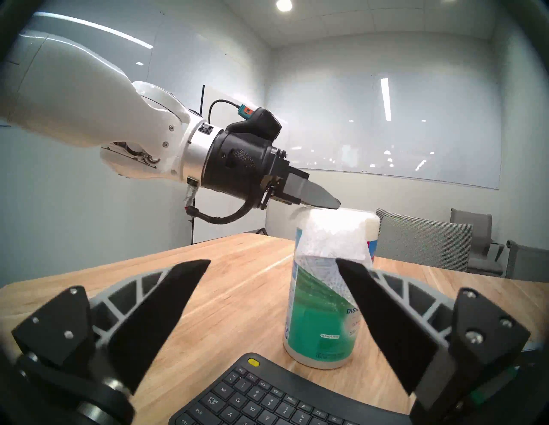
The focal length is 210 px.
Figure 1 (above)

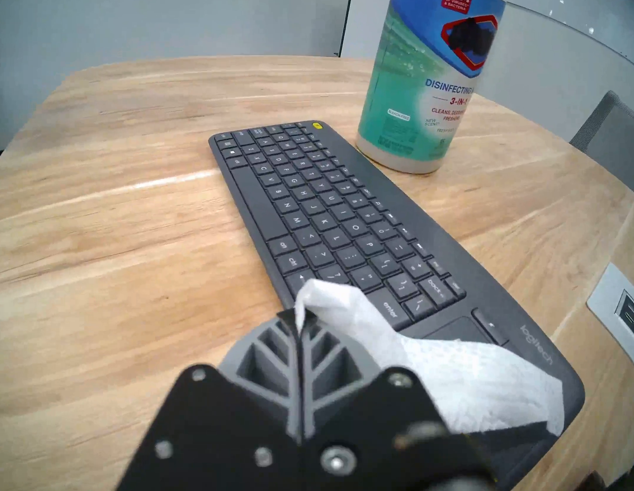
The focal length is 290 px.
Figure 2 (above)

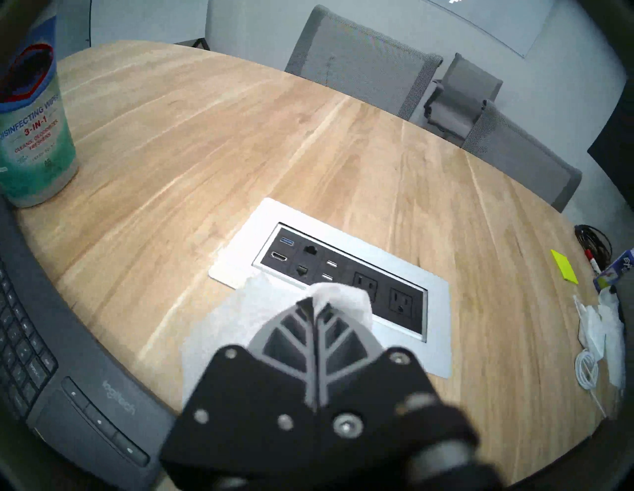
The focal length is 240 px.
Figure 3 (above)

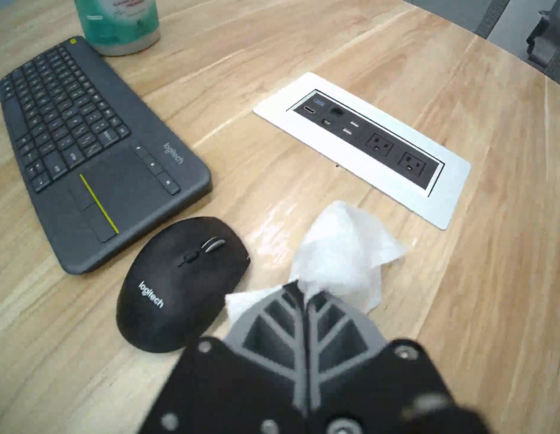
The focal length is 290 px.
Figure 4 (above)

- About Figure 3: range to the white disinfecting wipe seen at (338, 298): 12 centimetres
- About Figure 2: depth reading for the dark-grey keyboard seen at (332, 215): 22 centimetres
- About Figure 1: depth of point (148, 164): 22 centimetres
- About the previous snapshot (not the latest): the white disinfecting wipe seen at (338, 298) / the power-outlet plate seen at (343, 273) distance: 13 centimetres
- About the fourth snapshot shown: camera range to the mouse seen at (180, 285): 18 centimetres
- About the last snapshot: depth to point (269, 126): 32 centimetres
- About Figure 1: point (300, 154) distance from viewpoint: 282 centimetres
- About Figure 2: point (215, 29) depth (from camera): 149 centimetres
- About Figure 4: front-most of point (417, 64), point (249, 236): Point (249, 236)
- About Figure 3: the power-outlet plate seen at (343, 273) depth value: 25 centimetres
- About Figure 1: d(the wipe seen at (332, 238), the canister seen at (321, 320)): 11 centimetres
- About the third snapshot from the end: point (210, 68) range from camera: 51 centimetres
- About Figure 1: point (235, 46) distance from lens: 234 centimetres
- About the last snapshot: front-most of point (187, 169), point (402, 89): Point (187, 169)
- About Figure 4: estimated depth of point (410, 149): 32 centimetres
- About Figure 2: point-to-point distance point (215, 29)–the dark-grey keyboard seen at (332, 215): 189 centimetres
